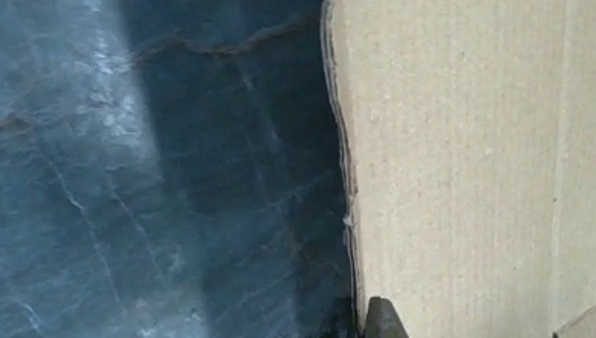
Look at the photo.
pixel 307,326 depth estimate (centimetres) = 17.6
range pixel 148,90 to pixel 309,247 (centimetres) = 5.8
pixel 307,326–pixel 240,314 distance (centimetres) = 2.2
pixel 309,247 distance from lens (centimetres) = 17.0
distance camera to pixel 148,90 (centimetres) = 13.8
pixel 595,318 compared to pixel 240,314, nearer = pixel 240,314
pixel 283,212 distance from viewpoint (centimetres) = 16.2
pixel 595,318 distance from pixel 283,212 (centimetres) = 15.7
